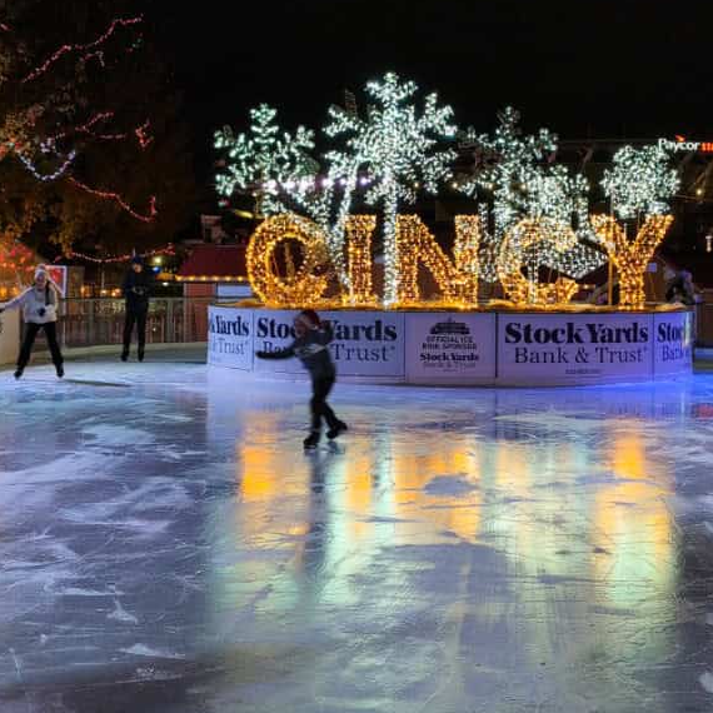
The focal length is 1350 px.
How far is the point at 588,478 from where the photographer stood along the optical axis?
11.5 meters

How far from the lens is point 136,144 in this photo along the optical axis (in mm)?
55328

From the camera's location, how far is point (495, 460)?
41.0 feet

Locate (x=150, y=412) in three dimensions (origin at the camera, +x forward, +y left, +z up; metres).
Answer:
(16.86, 2.51, -0.68)

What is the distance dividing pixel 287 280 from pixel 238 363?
2.91 metres

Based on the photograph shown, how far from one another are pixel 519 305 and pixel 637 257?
2273mm

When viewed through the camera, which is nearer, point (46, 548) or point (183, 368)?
point (46, 548)

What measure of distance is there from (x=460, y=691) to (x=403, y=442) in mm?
8299

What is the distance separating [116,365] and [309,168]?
829cm

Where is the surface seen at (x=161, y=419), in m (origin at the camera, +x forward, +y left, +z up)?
(16.00, 2.25, -0.73)

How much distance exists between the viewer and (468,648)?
20.4 ft

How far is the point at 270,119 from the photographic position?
99.1 feet

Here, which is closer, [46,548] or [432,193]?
[46,548]

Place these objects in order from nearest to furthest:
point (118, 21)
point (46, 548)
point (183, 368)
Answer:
point (46, 548) < point (183, 368) < point (118, 21)

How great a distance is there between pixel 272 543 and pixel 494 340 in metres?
13.3

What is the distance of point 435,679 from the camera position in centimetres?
574

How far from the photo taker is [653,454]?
509 inches

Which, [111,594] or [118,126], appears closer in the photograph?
[111,594]

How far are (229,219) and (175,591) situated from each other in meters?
62.5

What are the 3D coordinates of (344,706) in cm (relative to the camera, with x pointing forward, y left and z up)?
(540, 4, -138)

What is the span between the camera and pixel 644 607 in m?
6.94

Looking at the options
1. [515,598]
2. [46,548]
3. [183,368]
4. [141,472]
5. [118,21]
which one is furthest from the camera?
[118,21]

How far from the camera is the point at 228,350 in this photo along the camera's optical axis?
79.0 ft
